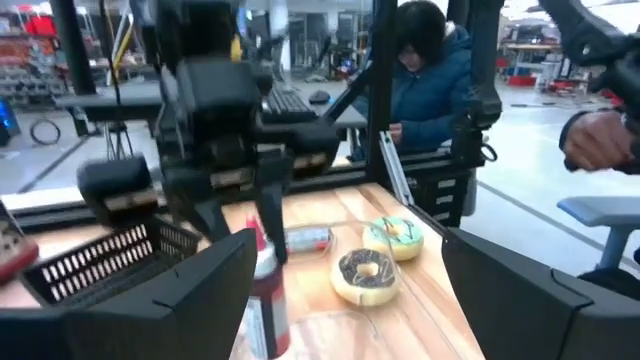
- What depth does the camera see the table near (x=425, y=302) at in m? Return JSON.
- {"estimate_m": 0.37}
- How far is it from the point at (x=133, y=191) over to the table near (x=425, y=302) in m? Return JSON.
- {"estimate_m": 0.32}
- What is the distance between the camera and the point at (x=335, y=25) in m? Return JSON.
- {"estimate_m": 3.92}
